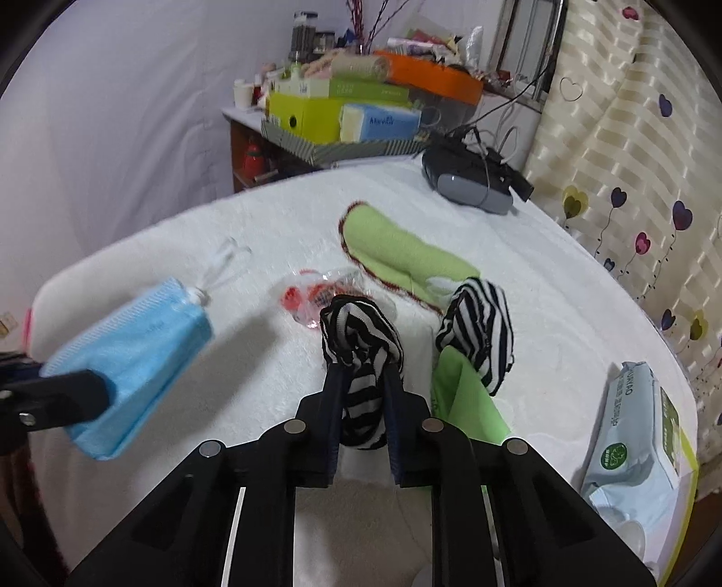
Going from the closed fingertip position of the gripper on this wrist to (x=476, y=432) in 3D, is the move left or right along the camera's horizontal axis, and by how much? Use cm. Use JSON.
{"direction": "right", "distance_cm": 6.2}

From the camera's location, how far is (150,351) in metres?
0.08

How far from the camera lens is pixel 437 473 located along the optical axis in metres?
0.06

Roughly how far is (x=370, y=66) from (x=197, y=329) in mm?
610

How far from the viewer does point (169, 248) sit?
21.8 cm

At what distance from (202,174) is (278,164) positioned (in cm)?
30.1

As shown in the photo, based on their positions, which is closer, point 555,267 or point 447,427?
point 447,427

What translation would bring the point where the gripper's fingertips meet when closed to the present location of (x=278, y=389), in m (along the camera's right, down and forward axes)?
(-0.049, 0.015, 0.027)

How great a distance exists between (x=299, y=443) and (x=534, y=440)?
174 millimetres

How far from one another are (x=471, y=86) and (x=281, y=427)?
777 mm

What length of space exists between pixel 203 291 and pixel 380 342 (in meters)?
0.15

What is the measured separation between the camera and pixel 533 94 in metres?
0.45

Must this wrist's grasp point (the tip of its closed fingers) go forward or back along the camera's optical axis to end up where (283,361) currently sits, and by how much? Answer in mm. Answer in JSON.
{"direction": "forward", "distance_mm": 40}

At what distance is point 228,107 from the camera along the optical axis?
0.71 m

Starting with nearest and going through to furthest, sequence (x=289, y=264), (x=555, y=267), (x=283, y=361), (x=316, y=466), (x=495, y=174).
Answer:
(x=316, y=466)
(x=283, y=361)
(x=289, y=264)
(x=555, y=267)
(x=495, y=174)

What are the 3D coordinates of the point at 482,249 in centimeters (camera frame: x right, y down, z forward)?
(13.9, -6.1, 28.8)

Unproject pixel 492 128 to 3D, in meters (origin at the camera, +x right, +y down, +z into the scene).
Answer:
(0.359, -0.465, 0.574)

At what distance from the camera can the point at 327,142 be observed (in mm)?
443

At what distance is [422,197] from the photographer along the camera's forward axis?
343mm

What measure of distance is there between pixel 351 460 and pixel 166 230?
275 millimetres

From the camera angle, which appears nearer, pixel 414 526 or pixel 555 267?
pixel 414 526

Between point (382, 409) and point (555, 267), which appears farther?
point (555, 267)

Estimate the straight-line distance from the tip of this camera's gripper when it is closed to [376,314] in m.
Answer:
0.03

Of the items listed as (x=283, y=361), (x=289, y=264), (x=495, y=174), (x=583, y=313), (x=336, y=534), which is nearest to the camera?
(x=336, y=534)

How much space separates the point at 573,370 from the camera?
19.6cm

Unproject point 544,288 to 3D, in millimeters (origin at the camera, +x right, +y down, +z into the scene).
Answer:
(211, -17, 265)

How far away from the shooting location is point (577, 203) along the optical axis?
427 millimetres
